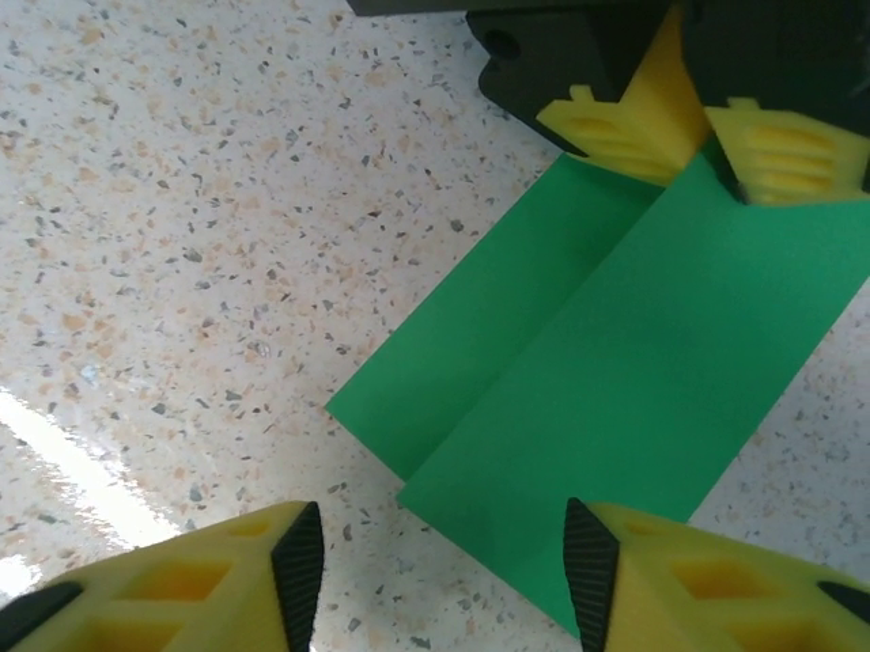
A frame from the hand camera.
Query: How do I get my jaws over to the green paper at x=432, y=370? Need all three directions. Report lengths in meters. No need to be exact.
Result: 0.00 m left, 0.00 m up, 0.05 m forward
